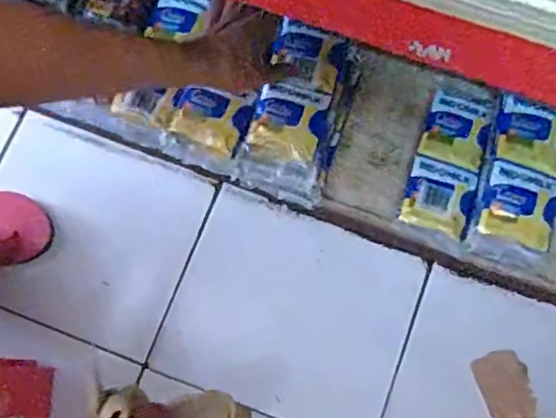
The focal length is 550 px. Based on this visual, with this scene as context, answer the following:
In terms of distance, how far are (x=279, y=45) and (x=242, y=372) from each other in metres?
0.406

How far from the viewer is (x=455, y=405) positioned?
677 mm

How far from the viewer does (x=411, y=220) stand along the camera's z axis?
62.0cm

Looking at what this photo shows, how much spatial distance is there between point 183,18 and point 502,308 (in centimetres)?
53.7

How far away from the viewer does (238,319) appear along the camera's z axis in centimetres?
72.1

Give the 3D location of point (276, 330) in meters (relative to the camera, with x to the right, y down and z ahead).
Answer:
(-0.002, 0.161, 0.717)

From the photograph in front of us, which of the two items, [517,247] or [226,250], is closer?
[517,247]

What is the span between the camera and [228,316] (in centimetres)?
72.3

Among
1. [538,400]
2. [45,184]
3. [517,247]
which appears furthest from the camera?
[45,184]

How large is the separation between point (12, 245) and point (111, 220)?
13.2 cm

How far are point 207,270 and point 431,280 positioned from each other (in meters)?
0.298

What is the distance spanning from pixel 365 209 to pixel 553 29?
1.386ft

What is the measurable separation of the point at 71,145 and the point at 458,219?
1.699ft

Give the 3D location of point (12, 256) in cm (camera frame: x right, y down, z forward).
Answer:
(-35.1, 6.3, 71.9)

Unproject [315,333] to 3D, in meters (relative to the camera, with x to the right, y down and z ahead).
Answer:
(0.049, 0.164, 0.710)

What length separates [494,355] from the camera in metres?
0.687

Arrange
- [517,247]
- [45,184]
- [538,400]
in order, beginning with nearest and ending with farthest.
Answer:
[517,247]
[538,400]
[45,184]

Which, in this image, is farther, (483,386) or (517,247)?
(483,386)

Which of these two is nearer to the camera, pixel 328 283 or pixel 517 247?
pixel 517 247

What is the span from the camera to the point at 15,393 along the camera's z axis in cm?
53.5

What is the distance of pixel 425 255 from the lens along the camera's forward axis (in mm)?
725

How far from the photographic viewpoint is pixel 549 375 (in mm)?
674

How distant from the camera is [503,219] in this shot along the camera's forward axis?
57.8 cm
